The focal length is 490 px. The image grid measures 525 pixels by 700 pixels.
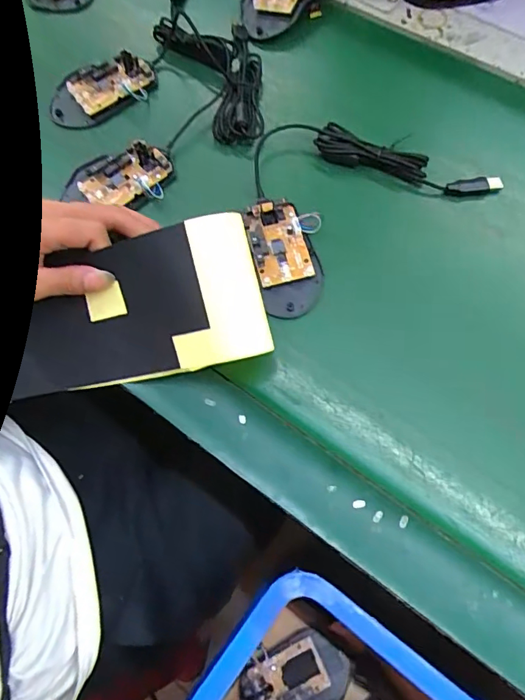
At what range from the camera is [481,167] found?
0.435 meters

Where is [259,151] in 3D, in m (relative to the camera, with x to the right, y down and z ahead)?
(-0.003, -0.184, 0.450)

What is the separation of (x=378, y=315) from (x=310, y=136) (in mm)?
238

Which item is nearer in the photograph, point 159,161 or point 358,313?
point 159,161

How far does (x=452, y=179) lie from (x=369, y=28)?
0.727 ft

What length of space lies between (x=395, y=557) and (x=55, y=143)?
0.485m

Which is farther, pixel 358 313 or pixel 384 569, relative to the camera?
pixel 358 313

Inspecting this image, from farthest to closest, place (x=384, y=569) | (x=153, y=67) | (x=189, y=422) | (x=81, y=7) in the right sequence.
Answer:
(x=81, y=7)
(x=153, y=67)
(x=189, y=422)
(x=384, y=569)

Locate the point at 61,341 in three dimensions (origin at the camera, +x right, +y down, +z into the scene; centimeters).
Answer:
(-16.3, -0.7, 39.3)

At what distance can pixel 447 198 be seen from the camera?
0.426 metres

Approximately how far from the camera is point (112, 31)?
531 millimetres

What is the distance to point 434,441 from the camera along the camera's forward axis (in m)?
0.687

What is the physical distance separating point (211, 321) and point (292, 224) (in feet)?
0.411

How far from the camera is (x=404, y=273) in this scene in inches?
20.81

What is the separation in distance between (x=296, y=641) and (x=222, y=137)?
1.625 feet

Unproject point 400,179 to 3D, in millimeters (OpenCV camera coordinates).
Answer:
(124, -153, 436)

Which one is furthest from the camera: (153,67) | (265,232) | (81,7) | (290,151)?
(81,7)

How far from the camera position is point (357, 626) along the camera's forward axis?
36.9cm

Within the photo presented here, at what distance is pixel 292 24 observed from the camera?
1.670ft

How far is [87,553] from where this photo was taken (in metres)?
0.451

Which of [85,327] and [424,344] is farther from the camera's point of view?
[424,344]

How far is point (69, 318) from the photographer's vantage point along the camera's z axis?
0.388 meters

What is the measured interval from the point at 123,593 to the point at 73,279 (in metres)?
0.287
